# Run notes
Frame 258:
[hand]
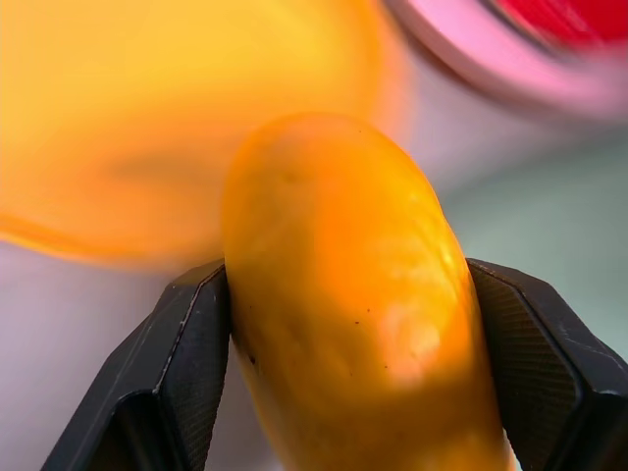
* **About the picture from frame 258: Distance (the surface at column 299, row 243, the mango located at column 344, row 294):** 13 mm.
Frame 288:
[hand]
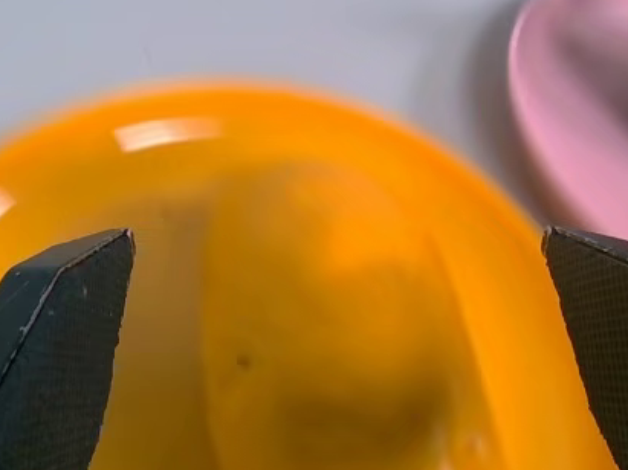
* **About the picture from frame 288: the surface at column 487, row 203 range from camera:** 189 mm.
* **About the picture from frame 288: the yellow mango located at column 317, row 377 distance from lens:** 113 mm.
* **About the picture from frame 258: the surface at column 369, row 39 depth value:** 193 mm.
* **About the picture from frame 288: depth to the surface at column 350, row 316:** 116 mm.
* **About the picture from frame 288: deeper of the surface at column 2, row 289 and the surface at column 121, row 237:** The surface at column 121, row 237.
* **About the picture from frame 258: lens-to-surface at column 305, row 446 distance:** 70 mm.
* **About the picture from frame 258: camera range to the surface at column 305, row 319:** 70 mm.
